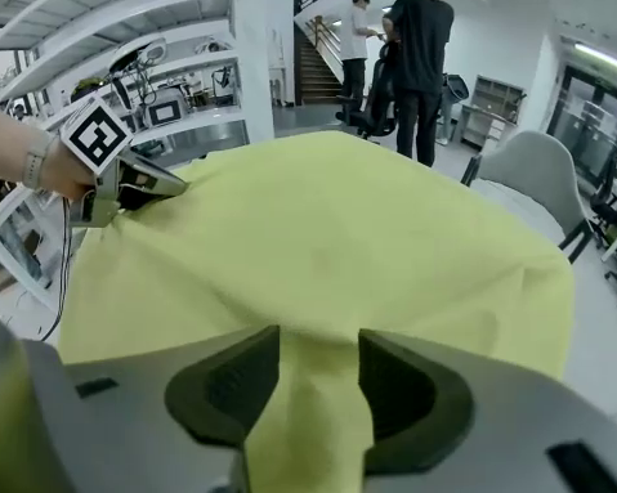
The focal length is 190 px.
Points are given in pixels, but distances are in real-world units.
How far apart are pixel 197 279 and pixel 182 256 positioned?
39 mm

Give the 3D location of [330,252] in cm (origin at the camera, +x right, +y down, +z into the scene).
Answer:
(2.2, 0.7, 19.8)

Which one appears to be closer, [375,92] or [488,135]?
[375,92]

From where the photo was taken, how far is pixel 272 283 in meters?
0.17

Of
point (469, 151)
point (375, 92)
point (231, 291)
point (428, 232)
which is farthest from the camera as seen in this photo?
point (469, 151)

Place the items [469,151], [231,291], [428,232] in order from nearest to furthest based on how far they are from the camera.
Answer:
[231,291] → [428,232] → [469,151]

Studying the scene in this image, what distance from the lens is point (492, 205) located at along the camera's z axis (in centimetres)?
25.3

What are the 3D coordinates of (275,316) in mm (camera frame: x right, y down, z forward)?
(-28, 57, 154)

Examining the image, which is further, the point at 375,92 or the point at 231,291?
the point at 375,92

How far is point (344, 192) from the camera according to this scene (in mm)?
273

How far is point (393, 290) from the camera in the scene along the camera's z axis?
16.7 centimetres

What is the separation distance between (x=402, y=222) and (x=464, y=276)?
9.8 cm

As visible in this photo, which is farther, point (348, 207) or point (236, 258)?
point (348, 207)

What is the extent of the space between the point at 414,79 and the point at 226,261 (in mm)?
1899

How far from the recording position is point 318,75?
3.38 m

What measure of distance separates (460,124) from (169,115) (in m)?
4.05

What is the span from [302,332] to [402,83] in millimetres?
1917

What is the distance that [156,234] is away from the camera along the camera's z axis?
0.22m

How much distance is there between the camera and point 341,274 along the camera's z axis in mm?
180

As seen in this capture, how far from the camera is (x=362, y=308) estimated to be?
0.16 meters

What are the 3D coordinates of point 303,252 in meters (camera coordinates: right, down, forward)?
(-0.005, 0.007, 0.198)

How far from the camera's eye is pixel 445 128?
243.9 cm

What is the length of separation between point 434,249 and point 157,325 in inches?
11.51
